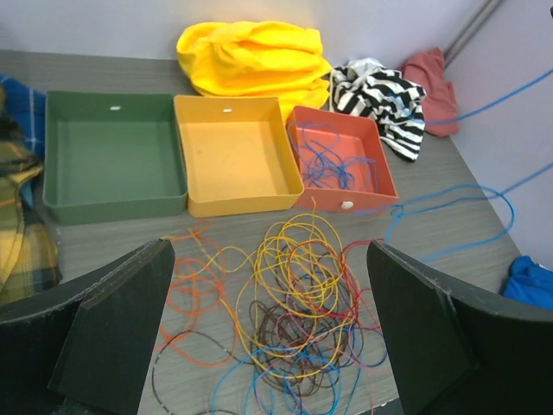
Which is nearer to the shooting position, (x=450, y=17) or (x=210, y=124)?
(x=210, y=124)

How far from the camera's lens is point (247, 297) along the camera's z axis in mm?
499

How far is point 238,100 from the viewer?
59.3 cm

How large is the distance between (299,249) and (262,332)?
149mm

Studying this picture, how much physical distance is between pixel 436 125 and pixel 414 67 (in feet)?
0.528

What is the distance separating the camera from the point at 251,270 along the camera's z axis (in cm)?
52.2

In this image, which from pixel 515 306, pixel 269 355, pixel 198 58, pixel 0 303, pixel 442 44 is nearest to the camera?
pixel 515 306

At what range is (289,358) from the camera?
0.470 metres

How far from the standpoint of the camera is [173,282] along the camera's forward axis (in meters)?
0.478

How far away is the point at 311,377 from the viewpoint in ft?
1.539

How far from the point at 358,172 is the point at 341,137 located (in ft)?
0.301

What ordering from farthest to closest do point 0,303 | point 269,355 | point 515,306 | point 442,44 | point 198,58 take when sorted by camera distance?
point 442,44
point 198,58
point 269,355
point 0,303
point 515,306

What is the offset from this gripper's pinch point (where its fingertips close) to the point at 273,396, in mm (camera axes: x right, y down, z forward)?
(-2, 228, 295)

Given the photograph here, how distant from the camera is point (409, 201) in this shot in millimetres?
697

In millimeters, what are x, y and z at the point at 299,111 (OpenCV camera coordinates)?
(43, -189, 659)

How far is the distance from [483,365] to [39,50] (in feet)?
2.557

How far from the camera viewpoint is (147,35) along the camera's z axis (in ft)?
2.081

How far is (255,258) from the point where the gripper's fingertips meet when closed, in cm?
38.9

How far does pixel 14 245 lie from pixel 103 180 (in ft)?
0.547

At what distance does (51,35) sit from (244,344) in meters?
0.613

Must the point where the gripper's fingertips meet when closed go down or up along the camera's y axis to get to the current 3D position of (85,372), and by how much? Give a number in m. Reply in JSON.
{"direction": "down", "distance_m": 0.021}

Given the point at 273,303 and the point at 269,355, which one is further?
the point at 273,303

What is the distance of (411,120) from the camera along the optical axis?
772mm

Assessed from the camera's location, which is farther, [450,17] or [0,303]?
[450,17]

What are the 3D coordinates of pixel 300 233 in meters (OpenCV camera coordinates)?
(0.039, 0.042, 0.580)

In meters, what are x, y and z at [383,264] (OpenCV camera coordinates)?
(0.041, 0.021, 0.132)

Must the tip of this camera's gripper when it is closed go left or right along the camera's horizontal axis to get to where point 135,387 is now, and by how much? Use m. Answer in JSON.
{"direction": "left", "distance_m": 0.044}
